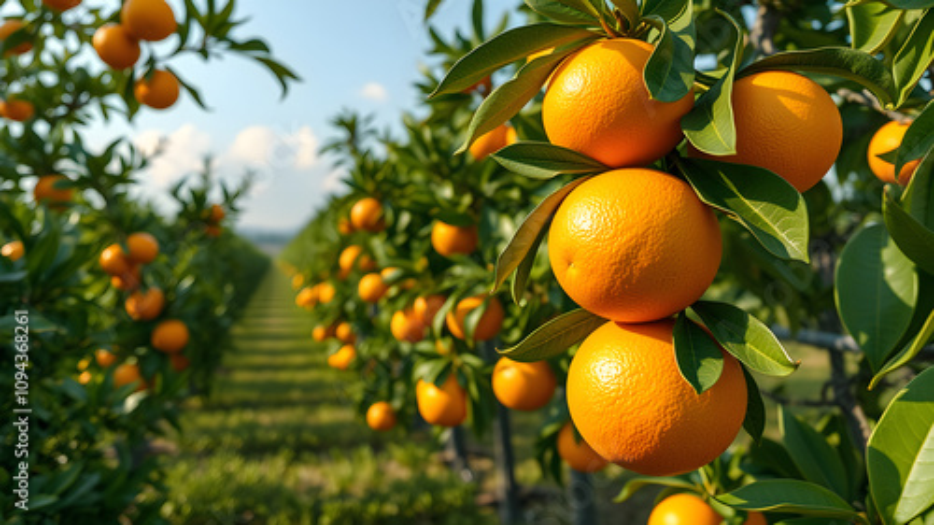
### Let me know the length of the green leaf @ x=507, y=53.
It comes to about 7.7 centimetres.

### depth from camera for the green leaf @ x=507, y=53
27.3 centimetres, roughly.

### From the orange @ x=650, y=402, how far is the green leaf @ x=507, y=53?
Looks like 16.8 centimetres.

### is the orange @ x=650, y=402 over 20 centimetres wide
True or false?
false

